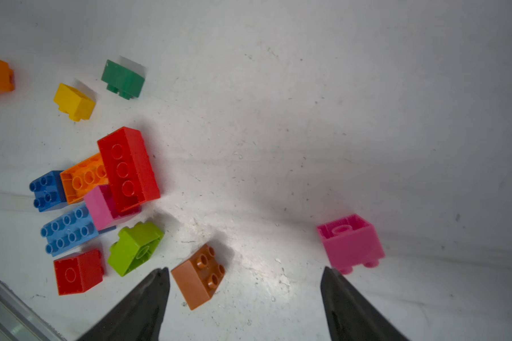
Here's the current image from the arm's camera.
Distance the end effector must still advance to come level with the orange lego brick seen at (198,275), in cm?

Looks like 3.0 centimeters.

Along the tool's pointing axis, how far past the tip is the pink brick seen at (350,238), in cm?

Approximately 2.5 centimeters.

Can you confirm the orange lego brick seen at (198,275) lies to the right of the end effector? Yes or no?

no

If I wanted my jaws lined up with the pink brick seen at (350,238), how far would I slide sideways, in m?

That's 0.063 meters right.

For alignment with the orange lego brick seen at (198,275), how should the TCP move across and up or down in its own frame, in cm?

Move 3.5 centimeters left and 3.8 centimeters down.

